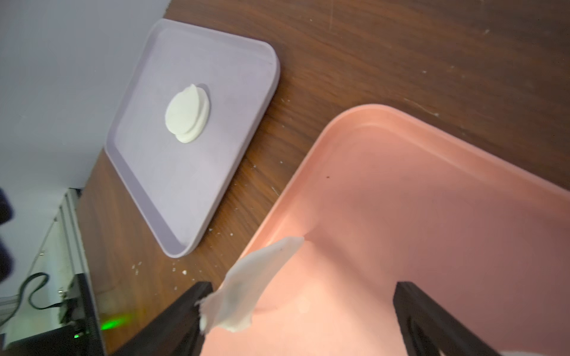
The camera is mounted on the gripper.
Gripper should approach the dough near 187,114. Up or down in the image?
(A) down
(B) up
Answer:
B
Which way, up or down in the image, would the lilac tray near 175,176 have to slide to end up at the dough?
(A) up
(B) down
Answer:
A
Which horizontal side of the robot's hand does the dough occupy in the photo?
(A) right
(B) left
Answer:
B
